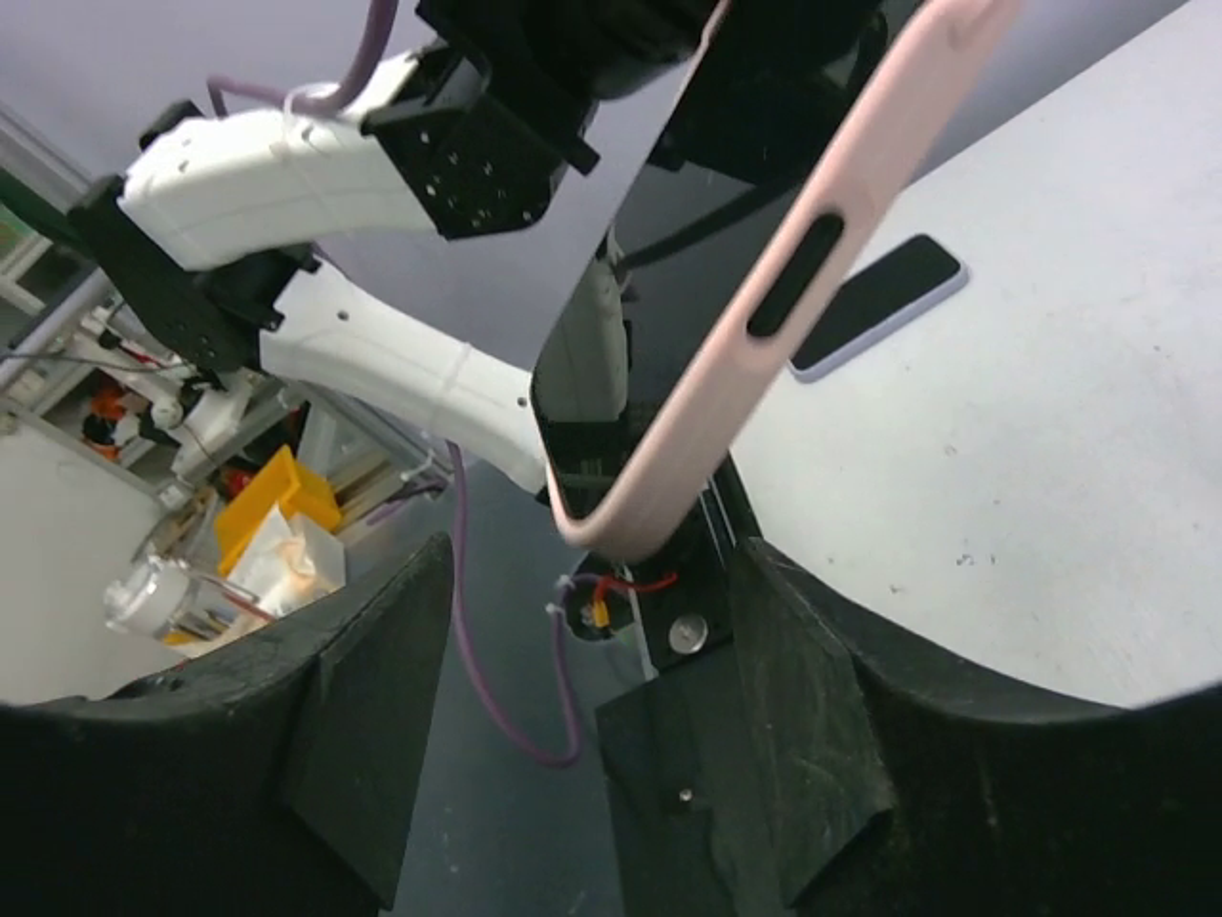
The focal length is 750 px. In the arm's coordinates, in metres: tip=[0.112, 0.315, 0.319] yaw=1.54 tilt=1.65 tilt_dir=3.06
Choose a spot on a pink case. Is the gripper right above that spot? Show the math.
Pink case: pixel (948, 39)
Where the gripper would land: (1013, 915)
Offset right in the picture ≈ 0.088 m, after correcting for the viewing angle (in raw pixels, the point is left of the landing spot)
Offset up in the picture ≈ 0.001 m
Picture right, in the arm's axes = (cos(yaw), sin(yaw)) = (cos(1.54), sin(1.54)) = (0.031, 1.000)
Picture up, in the arm's axes = (-sin(yaw), cos(yaw)) = (-1.000, 0.031)
Move = offset right * picture right + offset up * picture up = 0.088 * (0.031, 1.000) + 0.001 * (-1.000, 0.031) = (0.002, 0.088) m
Target = tip + move = (0.112, 0.315) + (0.002, 0.088) = (0.114, 0.403) m
Distance to move = sqrt(0.002^2 + 0.088^2) = 0.088 m
Lined up (within 0.02 m)? 0.088 >= 0.02, so no
